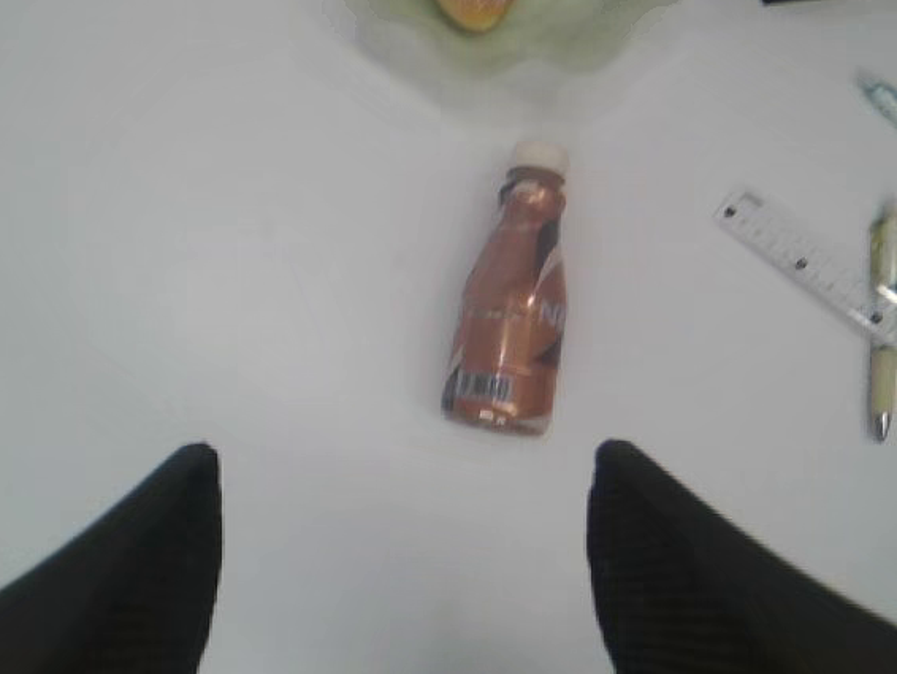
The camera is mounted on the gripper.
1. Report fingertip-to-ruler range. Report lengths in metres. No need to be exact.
~0.42 m
